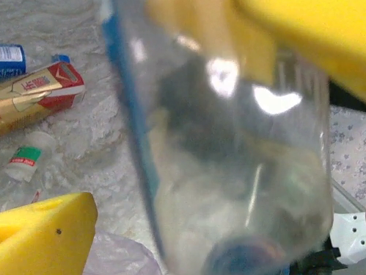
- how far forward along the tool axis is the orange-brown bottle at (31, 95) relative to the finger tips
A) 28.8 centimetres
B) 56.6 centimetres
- A
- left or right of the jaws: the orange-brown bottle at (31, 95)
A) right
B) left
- B
